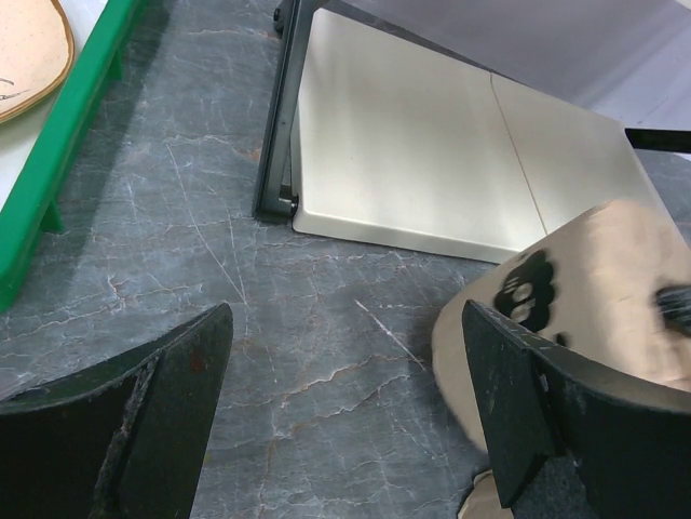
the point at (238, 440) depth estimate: 22.5 centimetres
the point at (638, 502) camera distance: 6.2 centimetres
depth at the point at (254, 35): 38.7 centimetres
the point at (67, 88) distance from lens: 21.4 centimetres
